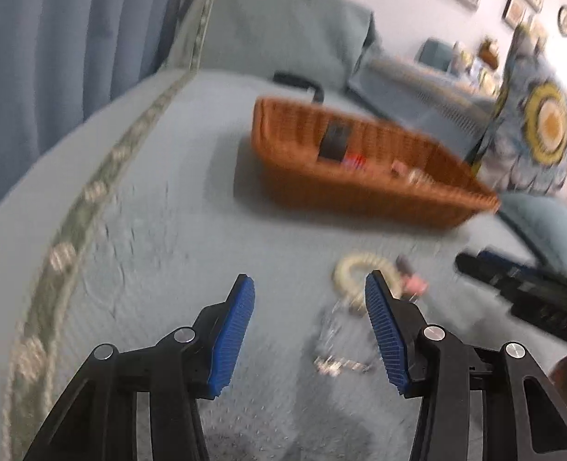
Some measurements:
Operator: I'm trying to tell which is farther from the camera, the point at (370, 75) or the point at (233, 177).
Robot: point at (370, 75)
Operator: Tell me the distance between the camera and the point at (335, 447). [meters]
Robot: 0.12
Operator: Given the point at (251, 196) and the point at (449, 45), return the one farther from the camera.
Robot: point at (449, 45)
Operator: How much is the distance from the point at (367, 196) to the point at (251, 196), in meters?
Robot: 0.11
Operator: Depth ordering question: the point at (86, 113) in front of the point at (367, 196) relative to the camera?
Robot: no
